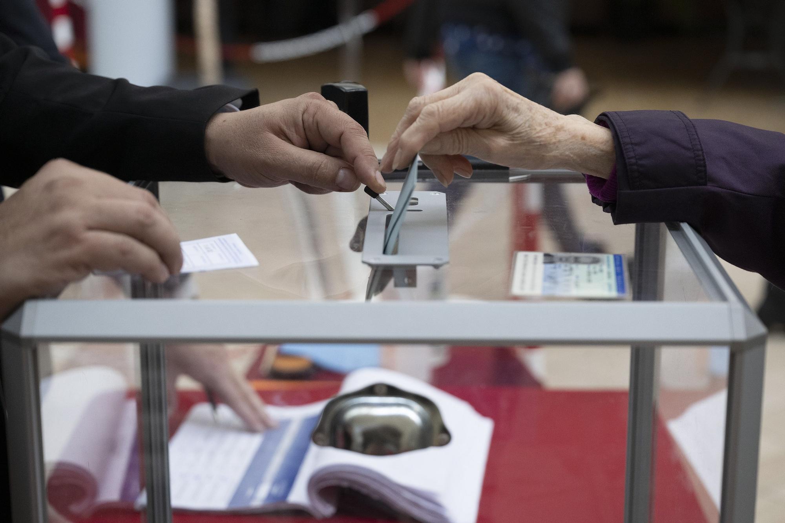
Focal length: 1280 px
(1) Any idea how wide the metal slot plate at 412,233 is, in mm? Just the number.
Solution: 78
